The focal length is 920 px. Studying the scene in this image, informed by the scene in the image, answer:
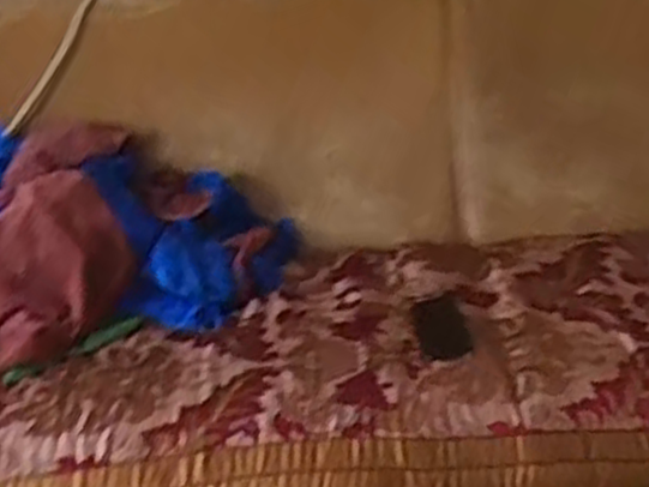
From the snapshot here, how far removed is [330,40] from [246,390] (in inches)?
28.16

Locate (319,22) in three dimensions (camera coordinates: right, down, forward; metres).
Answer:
(-0.008, -0.411, 1.724)

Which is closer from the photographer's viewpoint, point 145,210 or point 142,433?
point 142,433

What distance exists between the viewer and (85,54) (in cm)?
180.0

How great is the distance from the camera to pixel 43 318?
4.904 feet

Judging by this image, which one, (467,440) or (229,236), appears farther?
(229,236)

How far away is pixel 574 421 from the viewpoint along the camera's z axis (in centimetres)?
126.3

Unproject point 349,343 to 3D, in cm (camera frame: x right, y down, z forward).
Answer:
(3.9, 15.5, 141.6)

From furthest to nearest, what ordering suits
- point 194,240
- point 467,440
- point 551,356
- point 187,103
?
point 187,103 → point 194,240 → point 551,356 → point 467,440

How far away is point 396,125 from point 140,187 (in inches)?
19.28

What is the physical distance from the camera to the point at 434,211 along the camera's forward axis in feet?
5.85

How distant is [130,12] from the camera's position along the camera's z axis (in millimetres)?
1759

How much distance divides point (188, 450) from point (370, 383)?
274 mm

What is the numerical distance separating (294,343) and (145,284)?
27.5cm

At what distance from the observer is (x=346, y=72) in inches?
68.65

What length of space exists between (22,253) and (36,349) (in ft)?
0.51

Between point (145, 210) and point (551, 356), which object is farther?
point (145, 210)

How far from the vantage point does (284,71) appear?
1.78 meters

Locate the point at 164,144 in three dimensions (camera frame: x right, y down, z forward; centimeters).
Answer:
(-31.5, -19.6, 185.8)

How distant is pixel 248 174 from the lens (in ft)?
6.21

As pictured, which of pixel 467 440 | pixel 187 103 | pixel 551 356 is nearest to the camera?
pixel 467 440

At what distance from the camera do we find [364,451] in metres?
1.25

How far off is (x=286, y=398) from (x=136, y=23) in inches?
32.99
